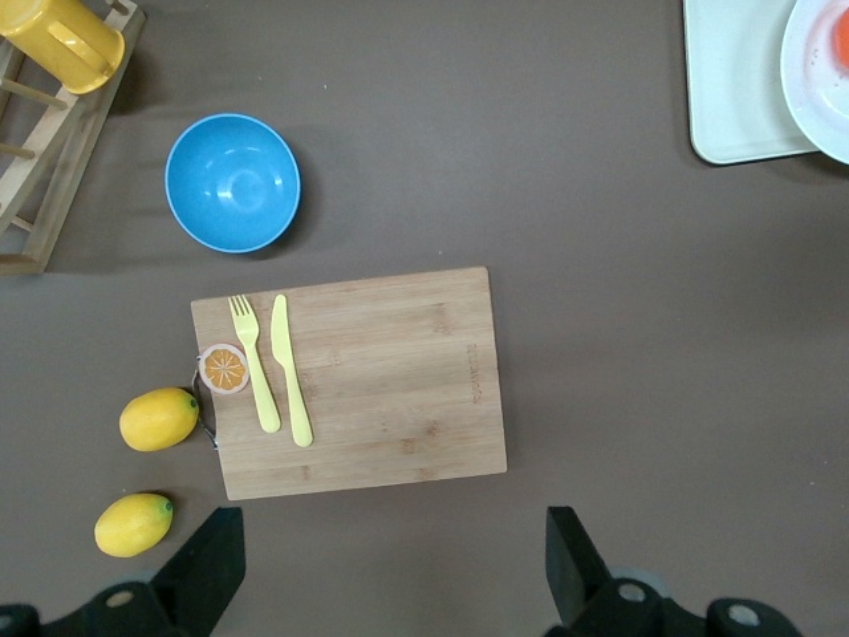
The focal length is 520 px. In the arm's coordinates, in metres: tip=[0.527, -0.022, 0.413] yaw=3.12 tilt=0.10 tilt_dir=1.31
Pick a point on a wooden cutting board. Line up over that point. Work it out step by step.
Wooden cutting board: pixel (395, 358)
Going straight down, the gripper lands at: (427, 313)
Offset right in the image ≈ -0.037 m
Offset up in the image ≈ -0.051 m
Image right, in the arm's axes = (cos(yaw), sin(yaw)) = (cos(3.12), sin(3.12)) = (-1.000, 0.022)
Image up, in the arm's axes = (-sin(yaw), cos(yaw)) = (-0.022, -1.000)
Move = offset right * image right + offset up * image up = -0.037 * (-1.000, 0.022) + (-0.051) * (-0.022, -1.000) = (0.038, 0.050) m
Goal = tip + move = (0.527, -0.022) + (0.038, 0.050) = (0.565, 0.028) m
Length of the move = sqrt(0.038^2 + 0.050^2) = 0.063 m
Already lined up (within 0.02 m)? 0.063 >= 0.02, so no
